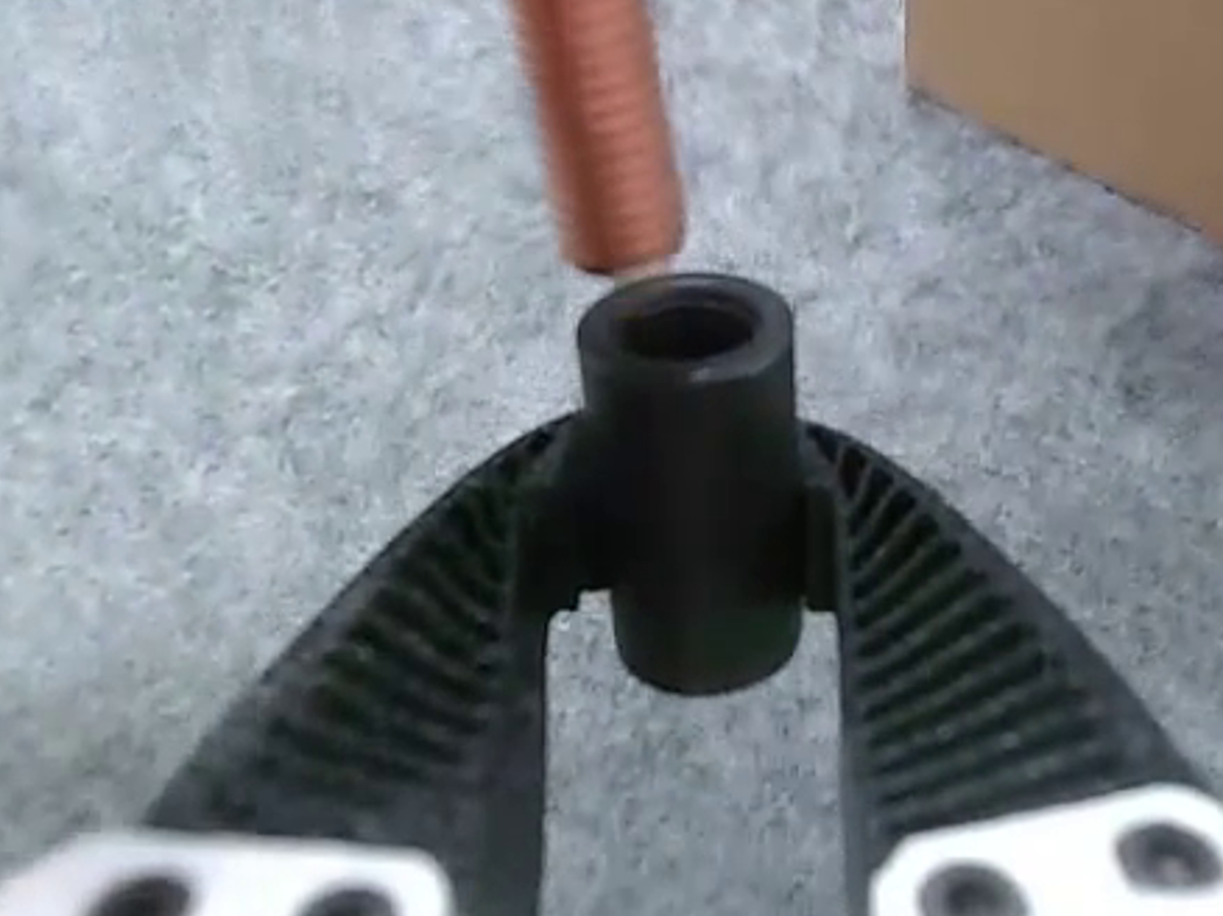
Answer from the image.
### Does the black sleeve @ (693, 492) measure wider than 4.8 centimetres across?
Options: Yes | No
No

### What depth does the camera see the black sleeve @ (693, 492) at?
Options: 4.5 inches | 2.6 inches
4.5 inches

